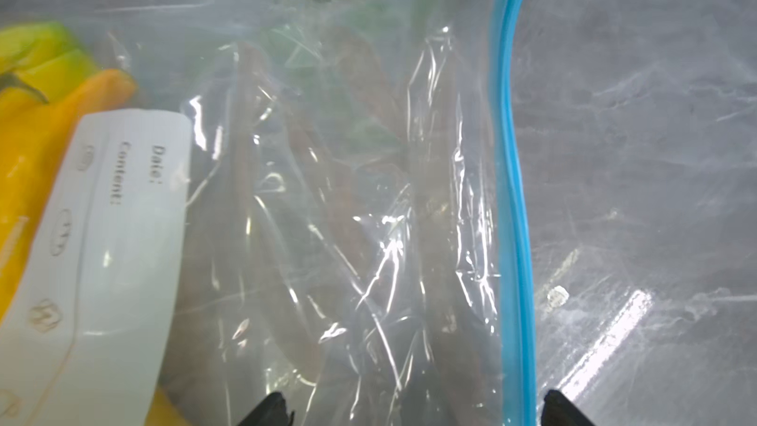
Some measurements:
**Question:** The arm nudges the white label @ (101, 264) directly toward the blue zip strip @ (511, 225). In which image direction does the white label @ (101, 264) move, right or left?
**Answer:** right

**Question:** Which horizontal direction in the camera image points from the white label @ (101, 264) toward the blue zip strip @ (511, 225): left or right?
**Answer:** right

